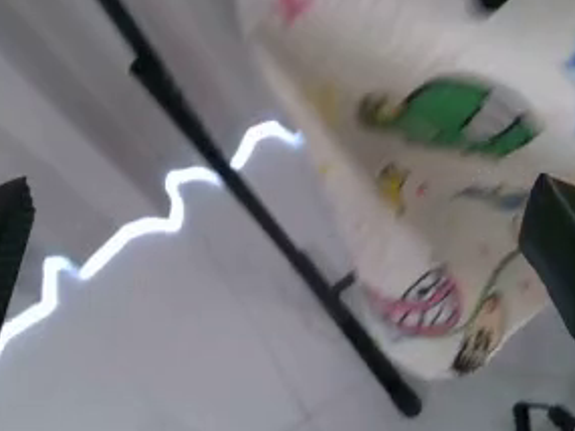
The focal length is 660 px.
distance between pixel 89,230 and pixel 25,343 (meters) ... 0.30
Distance (pixel 57,29, pixel 59,182) (meters) ... 0.35
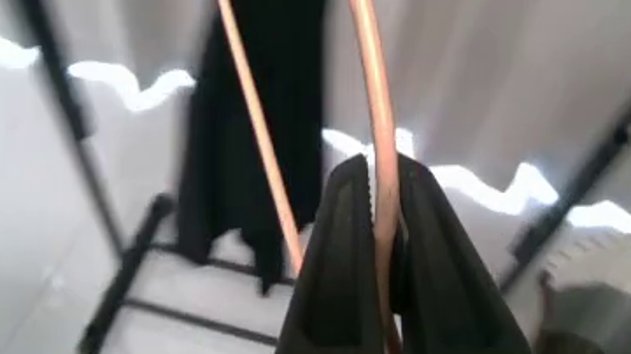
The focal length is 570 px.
distance between pixel 617,219 and pixel 186,288 (meters) ... 1.08
Distance (pixel 104,41, pixel 488,113) (meters) ... 0.98
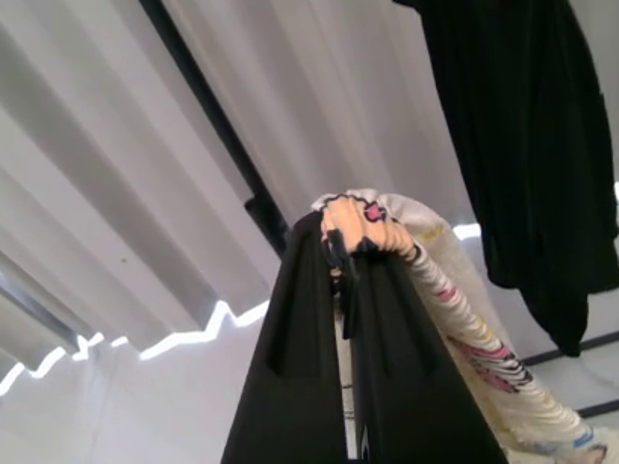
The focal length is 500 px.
distance between pixel 136,109 and pixel 68,436 (meters) ... 1.06
Distance (pixel 80,446, pixel 230,251) (meters) ... 0.76
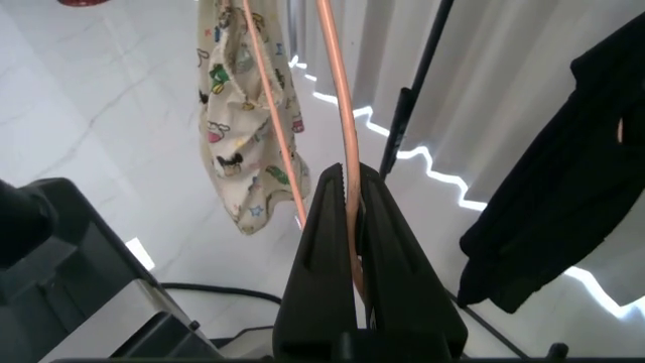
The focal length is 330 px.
distance between pixel 165,17 and pixel 159,16 (meters) ... 0.04
Distance (pixel 504,146, pixel 452,268) (meters) ... 0.50
